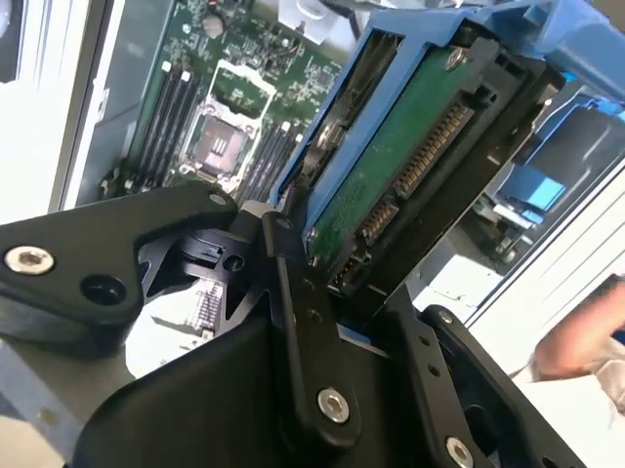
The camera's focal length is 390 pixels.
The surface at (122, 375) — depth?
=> About 0.063 metres
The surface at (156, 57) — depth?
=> About 0.399 metres
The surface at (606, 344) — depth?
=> About 0.883 metres
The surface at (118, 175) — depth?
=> About 0.454 metres
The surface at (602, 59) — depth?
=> About 0.068 metres
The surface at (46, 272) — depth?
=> About 0.061 metres
